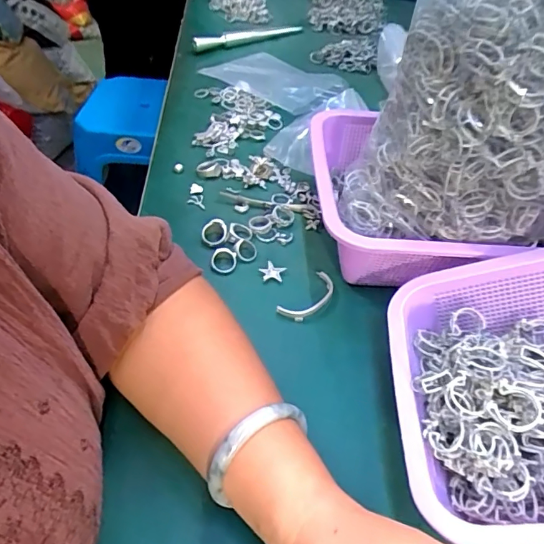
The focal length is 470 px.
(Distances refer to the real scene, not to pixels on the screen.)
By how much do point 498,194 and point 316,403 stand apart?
0.214 m

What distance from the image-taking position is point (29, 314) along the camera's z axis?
0.722 ft

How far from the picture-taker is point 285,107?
63.0 centimetres

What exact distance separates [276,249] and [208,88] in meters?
0.325

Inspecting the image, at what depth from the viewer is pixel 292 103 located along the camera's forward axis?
0.639 m

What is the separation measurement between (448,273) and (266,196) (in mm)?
229

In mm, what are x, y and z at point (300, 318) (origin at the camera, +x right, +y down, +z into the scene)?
(24, 40, 401)

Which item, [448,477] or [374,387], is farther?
[374,387]

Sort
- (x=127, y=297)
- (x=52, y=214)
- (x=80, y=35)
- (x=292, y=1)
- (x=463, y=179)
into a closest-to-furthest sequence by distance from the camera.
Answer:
(x=52, y=214), (x=127, y=297), (x=463, y=179), (x=292, y=1), (x=80, y=35)

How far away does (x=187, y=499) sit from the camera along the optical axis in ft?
0.972

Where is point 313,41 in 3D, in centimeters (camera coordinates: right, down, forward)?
(7.2, -39.9, 80.9)

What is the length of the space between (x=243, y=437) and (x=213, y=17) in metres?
0.872

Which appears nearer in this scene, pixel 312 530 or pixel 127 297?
pixel 312 530

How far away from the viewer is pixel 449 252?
0.362 meters

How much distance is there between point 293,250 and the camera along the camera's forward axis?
46.3 centimetres

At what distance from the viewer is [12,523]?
7.29 inches

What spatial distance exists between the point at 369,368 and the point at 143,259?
195mm

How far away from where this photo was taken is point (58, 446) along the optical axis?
0.217m

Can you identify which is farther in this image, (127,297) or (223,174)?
(223,174)

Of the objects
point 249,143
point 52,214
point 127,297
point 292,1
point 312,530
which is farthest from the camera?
point 292,1

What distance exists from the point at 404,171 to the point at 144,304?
224mm

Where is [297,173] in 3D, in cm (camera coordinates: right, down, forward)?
(2.9, -11.3, 53.4)

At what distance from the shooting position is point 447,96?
0.312 m
